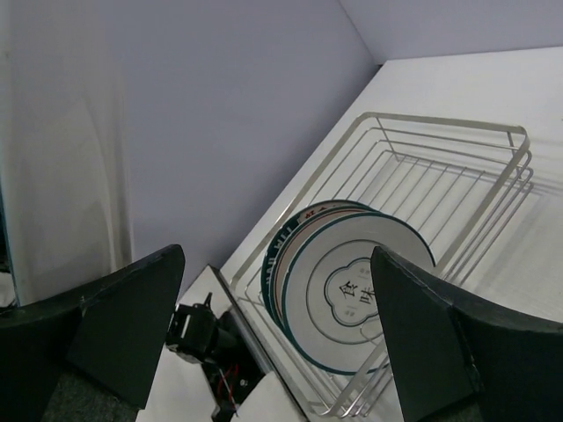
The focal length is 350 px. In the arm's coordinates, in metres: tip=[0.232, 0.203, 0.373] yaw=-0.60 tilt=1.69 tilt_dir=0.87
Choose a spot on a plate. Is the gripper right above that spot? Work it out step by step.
Plate: at (331, 323)
Going straight down, the gripper lands at: (275, 252)
Offset right in the image ≈ -0.123 m (measured in the arm's xy plane; from this camera angle, the point appears right of the landing spot)
Offset up in the image ≈ 0.119 m (measured in the arm's xy plane; from this camera angle, the point appears below the landing spot)
Image right, in the arm's axes = (cos(yaw), sin(yaw)) = (cos(-0.60), sin(-0.60)) = (0.825, -0.565)
Image up, in the arm's axes = (-sin(yaw), cos(yaw)) = (0.565, 0.825)
Move = offset right · image right + offset up · image up = -0.123 · (0.825, -0.565) + 0.119 · (0.565, 0.825) = (-0.034, 0.168) m
Goal = tip + move = (0.232, 0.203) + (-0.034, 0.168) = (0.198, 0.371) m
Length of the move = √((-0.034)² + 0.168²) = 0.171 m
Lined up (within 0.02 m)? 0.171 ≥ 0.02, so no
